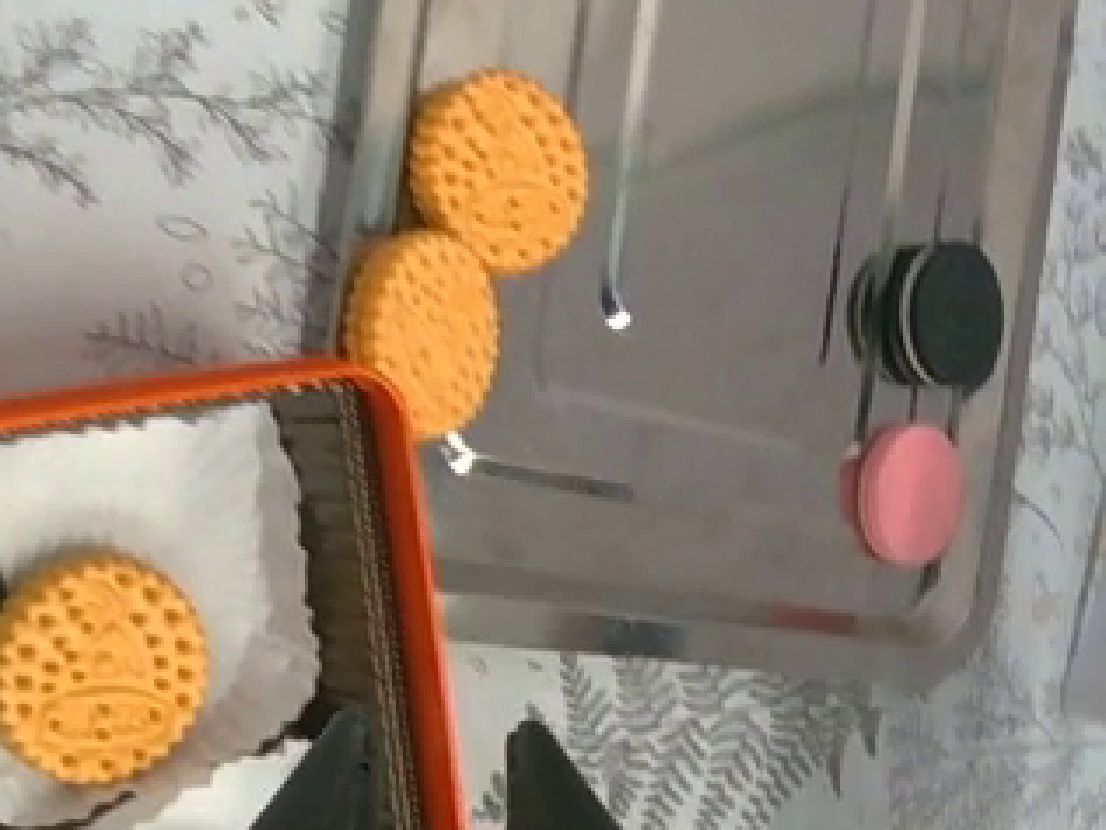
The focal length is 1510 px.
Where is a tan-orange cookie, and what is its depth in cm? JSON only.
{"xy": [96, 663], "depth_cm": 31.2}
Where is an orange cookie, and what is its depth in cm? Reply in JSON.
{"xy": [425, 320], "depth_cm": 34.6}
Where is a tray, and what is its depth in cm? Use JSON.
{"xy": [806, 64], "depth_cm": 43.9}
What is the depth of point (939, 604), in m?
0.49
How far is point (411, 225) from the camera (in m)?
0.36
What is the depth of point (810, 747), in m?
0.46
